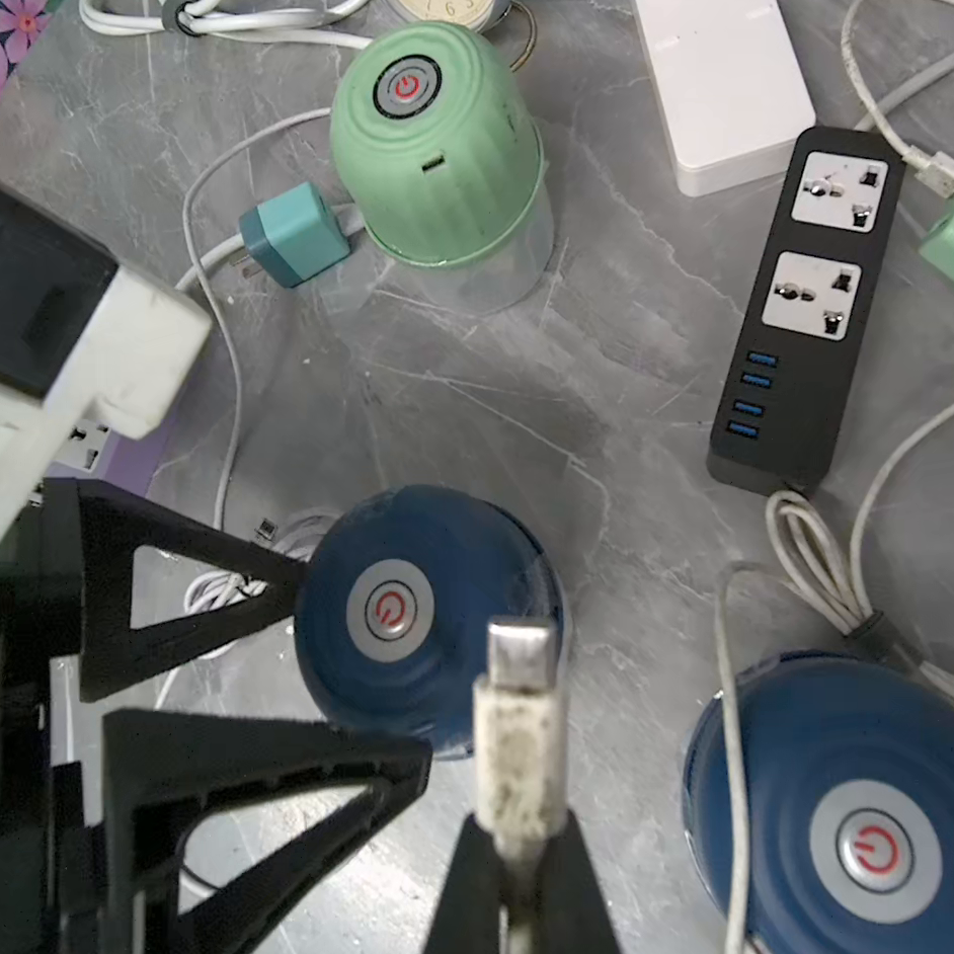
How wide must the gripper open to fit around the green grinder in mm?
79 millimeters
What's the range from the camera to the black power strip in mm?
291 millimeters
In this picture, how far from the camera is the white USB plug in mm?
77 millimeters
